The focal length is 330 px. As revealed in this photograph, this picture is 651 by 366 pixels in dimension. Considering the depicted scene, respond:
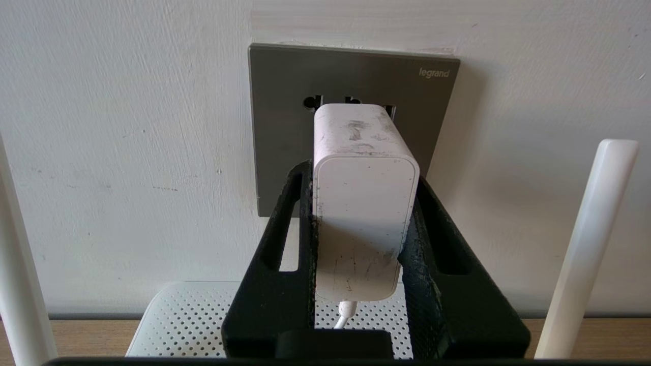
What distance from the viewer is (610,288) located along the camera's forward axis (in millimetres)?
258

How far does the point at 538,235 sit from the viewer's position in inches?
8.34

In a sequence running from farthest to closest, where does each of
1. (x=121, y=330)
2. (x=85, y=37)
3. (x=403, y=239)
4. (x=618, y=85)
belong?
(x=121, y=330) → (x=618, y=85) → (x=85, y=37) → (x=403, y=239)

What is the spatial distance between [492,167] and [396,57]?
0.284 feet

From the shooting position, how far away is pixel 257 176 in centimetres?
16.2

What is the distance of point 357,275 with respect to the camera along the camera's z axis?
10.9cm

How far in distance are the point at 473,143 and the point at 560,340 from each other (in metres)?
0.10

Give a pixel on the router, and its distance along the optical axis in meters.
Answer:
(188, 320), 0.201 meters

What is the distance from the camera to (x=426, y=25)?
0.14 meters

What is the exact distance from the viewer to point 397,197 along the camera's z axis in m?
0.10

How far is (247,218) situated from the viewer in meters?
0.19

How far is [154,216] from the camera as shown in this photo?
0.19 meters

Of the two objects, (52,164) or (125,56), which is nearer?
(125,56)

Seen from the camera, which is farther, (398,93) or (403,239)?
(398,93)

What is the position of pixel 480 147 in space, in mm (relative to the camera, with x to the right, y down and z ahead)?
(80, -21, 173)

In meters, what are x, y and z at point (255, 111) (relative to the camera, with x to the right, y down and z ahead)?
(-0.030, -0.033, 0.145)

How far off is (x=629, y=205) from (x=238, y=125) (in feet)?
0.80

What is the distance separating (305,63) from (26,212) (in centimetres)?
17.1
